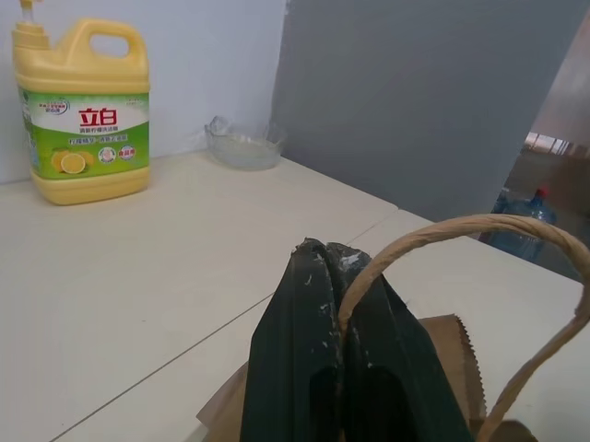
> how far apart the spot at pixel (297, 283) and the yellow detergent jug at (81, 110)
45.4 centimeters
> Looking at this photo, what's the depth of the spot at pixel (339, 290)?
7.1 centimeters
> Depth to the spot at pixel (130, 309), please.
33.1 centimeters
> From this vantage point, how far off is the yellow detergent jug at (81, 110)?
42.3 centimeters
